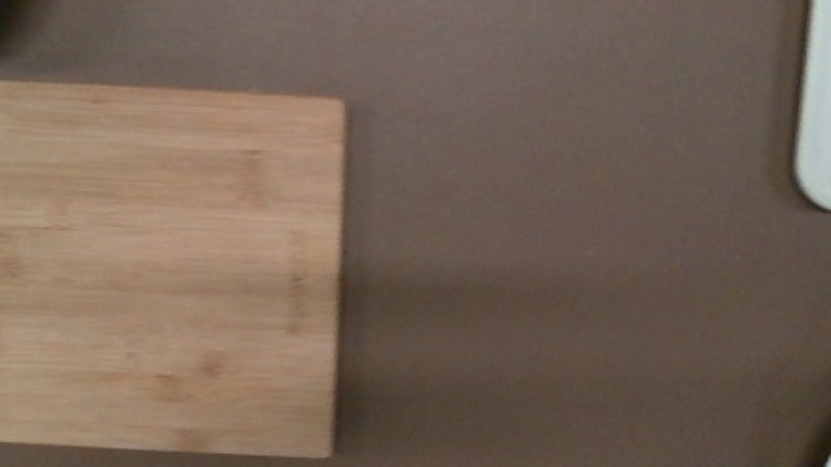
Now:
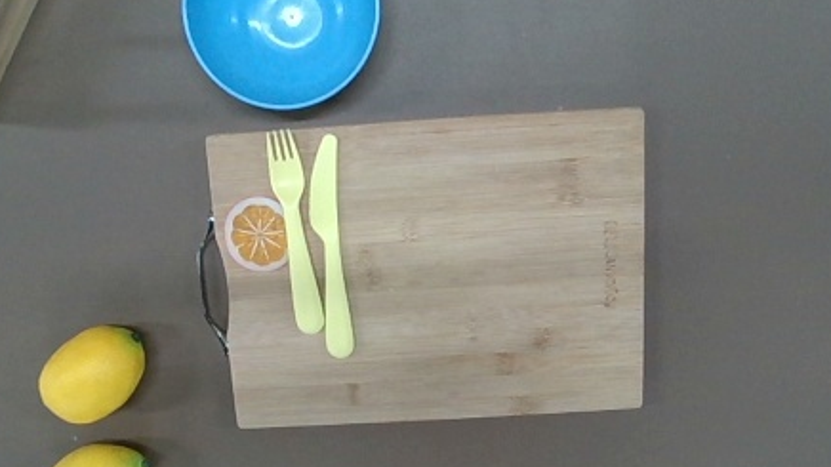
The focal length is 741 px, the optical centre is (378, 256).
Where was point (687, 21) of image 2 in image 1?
[408, 2]
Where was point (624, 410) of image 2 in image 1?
[308, 459]
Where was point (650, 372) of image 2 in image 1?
[347, 416]
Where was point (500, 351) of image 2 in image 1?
[162, 373]
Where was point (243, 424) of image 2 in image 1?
out of view
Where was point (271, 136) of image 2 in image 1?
out of view
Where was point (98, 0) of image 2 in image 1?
out of view
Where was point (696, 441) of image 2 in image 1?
out of view
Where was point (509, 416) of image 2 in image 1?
[178, 450]
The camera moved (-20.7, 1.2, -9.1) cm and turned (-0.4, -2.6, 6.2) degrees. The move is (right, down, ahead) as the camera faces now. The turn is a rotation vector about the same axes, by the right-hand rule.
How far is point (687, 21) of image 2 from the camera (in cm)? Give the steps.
Same point in image 1: (408, 2)
Lens distortion: small
With the camera's turn undone = (408, 2) rotated by (0.4, 2.6, -6.2) degrees = (414, -8)
Parallax in x = 414 - 687 = -273 px
Pixels from centre = 414 - 378 = 36 px
Depth = (focal length * move right - pixels from centre * move ahead) / parallax = (741 * (-20.7) - 36 * (-9.1)) / (-273) = (-15338.7 - (-327.6)) / (-273) = -15011.1 / (-273) = 55.0 cm
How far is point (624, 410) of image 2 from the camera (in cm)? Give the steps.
Same point in image 1: (308, 459)
Lens distortion: small
With the camera's turn undone = (308, 459) rotated by (0.4, 2.6, -6.2) degrees = (364, 457)
Parallax in x = 364 - 624 = -260 px
Pixels from centre = 364 - 378 = -14 px
Depth = (focal length * move right - pixels from centre * move ahead) / parallax = (741 * (-20.7) - (-14) * (-9.1)) / (-260) = (-15338.7 - 127.4) / (-260) = -15466.1 / (-260) = 59.5 cm
